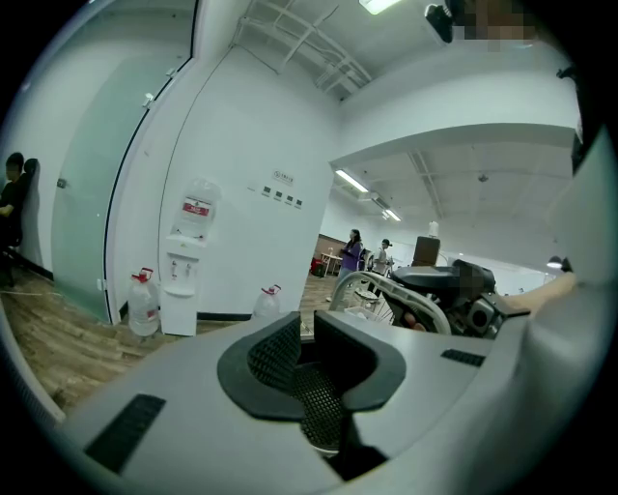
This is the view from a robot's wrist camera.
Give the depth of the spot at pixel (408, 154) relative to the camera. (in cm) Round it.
234 centimeters or so.
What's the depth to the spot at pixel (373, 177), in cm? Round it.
I'd estimate 375 centimeters.
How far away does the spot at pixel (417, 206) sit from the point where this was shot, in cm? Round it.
Its depth is about 432 centimeters.
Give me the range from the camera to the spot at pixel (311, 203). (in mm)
Around 1643 millimeters.
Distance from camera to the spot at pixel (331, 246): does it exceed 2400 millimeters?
yes
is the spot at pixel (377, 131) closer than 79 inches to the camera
yes
